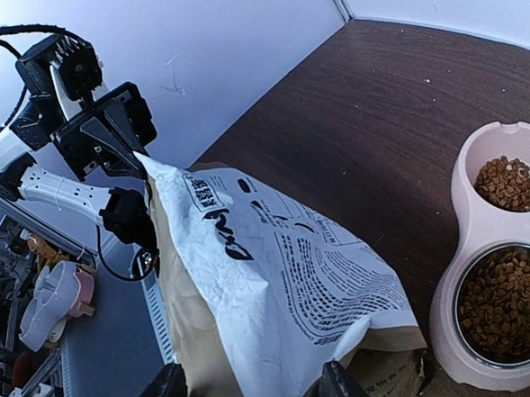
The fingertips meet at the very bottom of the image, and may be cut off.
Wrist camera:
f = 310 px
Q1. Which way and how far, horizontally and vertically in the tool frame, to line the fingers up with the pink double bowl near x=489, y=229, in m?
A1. right: 0.235; down: 0.020

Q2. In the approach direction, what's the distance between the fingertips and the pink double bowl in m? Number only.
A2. 0.146

